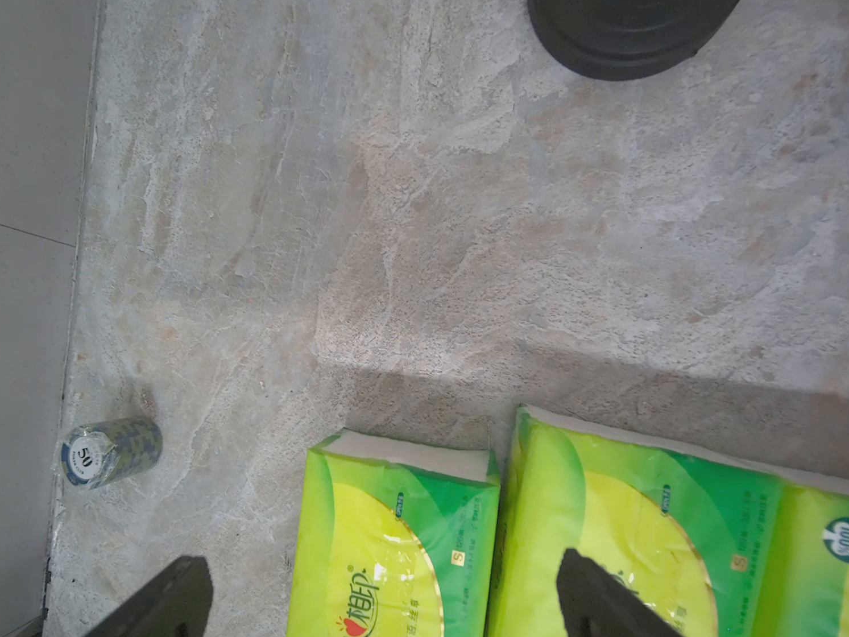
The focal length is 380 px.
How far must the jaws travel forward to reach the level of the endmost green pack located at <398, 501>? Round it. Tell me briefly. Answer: About 7 cm along the axis.
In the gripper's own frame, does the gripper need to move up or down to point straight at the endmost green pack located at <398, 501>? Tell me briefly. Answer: Move down.
